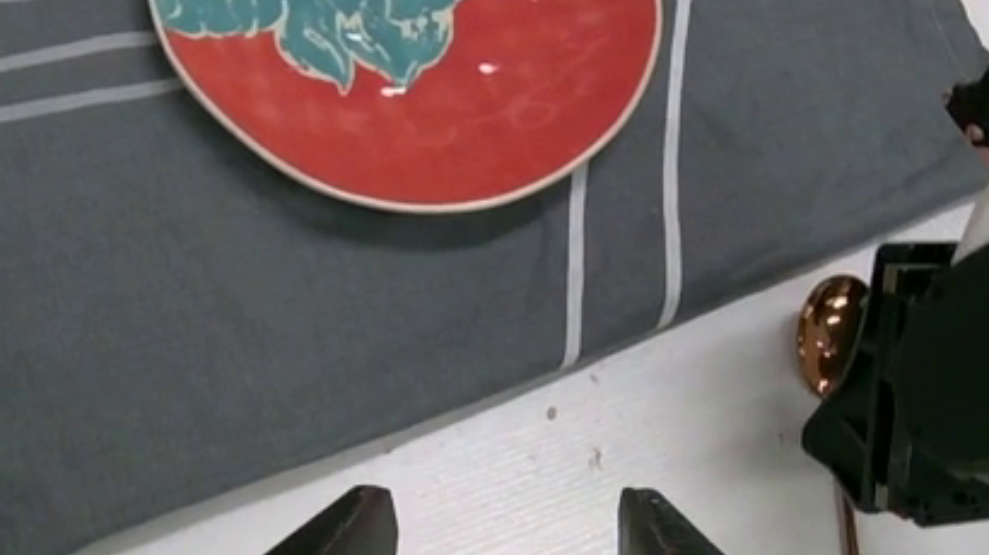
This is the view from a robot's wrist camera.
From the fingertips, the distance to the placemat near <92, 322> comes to 267 mm.
